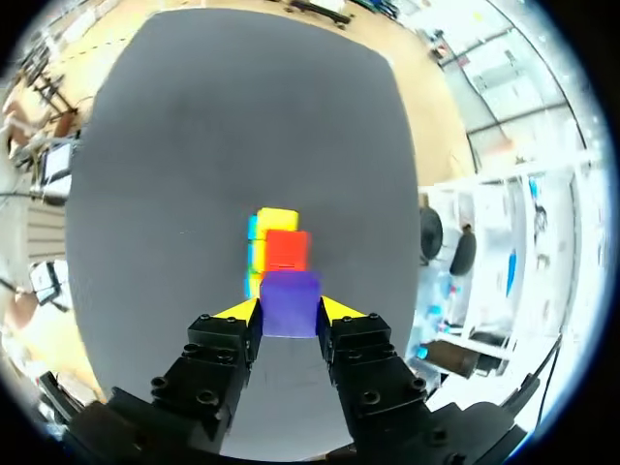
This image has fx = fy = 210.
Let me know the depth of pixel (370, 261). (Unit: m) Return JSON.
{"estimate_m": 0.334}
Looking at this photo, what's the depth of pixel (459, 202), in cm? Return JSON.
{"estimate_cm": 109.5}
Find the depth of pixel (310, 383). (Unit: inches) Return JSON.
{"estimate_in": 11.4}
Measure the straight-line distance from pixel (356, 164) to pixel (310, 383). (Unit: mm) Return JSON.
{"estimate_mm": 401}
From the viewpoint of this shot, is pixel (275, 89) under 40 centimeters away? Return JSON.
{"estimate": true}
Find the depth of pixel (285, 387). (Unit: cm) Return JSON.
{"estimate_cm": 27.3}
